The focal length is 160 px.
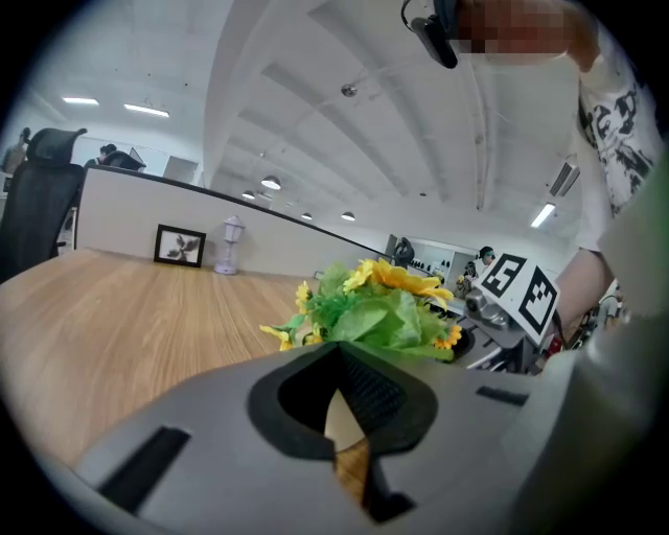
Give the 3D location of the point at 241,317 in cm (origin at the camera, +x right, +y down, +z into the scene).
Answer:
(-17.0, 9.3, 25.7)

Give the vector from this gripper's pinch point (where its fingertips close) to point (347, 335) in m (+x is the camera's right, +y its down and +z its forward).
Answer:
(0.002, 0.002, 0.009)

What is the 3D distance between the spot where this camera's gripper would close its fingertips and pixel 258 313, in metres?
0.24

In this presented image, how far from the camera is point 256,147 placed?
142.22 inches

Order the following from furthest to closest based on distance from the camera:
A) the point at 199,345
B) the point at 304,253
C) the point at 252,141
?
the point at 252,141, the point at 304,253, the point at 199,345

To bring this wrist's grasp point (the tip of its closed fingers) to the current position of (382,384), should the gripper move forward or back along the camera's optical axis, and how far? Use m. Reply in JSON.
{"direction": "back", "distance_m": 0.044}

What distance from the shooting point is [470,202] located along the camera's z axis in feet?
11.98

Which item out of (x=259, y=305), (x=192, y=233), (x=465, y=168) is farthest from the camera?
(x=465, y=168)

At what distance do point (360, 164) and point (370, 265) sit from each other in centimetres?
478.8

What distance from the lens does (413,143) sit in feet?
8.57

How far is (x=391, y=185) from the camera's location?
4.52 meters

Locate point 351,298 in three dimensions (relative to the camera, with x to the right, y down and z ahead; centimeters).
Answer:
(1.4, 2.7, 13.1)

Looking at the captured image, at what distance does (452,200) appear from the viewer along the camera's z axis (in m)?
4.05

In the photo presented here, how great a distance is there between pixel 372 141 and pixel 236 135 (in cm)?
354.5

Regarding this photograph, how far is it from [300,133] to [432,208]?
181.01 inches

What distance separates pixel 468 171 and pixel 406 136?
169.6 cm

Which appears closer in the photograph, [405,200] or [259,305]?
[259,305]

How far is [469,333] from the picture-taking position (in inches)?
5.68

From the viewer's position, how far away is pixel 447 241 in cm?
456.4

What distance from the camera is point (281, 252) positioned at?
0.64 metres

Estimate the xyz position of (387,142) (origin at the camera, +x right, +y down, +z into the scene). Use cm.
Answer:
(115.9, -275.3, 286.6)

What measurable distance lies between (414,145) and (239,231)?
3.87m

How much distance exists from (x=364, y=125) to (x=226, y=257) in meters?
3.69

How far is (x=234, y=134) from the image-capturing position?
9.898ft

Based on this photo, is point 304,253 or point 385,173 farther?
point 385,173

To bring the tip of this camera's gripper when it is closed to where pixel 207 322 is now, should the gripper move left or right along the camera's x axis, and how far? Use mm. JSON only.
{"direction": "left", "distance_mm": 210}
